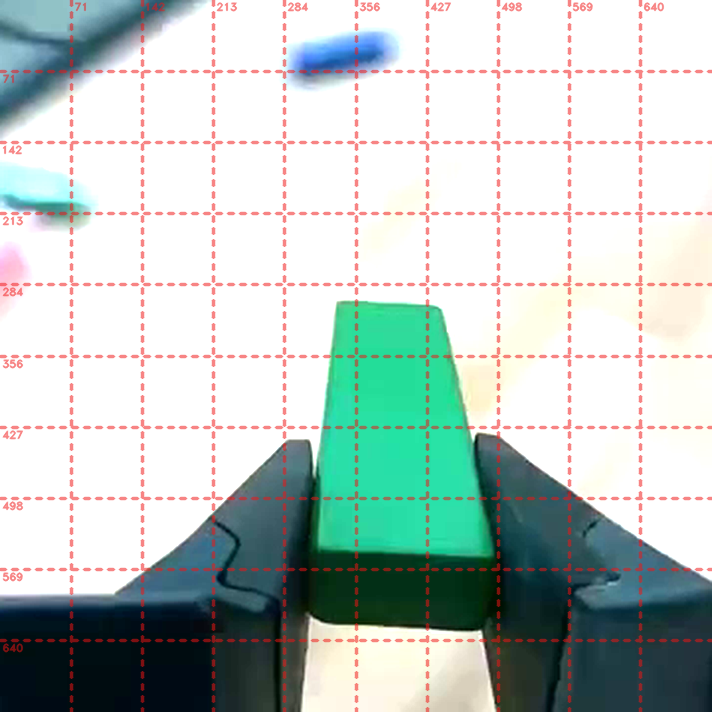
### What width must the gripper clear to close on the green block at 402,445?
23 mm.

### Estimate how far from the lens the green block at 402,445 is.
98 mm.

